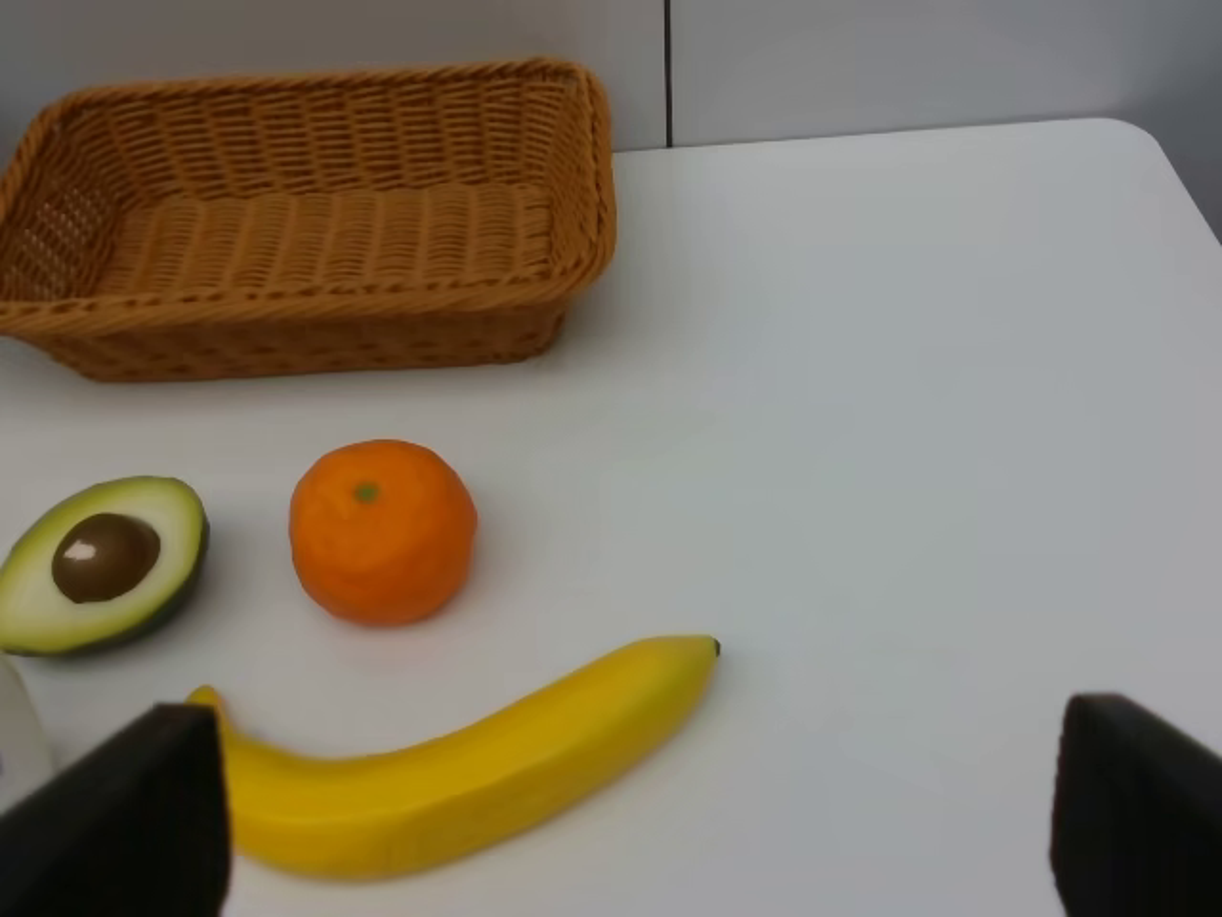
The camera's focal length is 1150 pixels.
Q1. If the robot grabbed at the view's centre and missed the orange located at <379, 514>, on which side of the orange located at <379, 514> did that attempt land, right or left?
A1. right

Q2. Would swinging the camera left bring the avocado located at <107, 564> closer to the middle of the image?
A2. yes

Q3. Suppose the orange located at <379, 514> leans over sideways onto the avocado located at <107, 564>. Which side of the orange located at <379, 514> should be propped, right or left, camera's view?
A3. left

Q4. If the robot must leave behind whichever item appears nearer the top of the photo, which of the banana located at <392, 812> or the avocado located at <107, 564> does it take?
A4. the banana

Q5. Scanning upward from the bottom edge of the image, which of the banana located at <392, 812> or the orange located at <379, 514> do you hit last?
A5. the orange

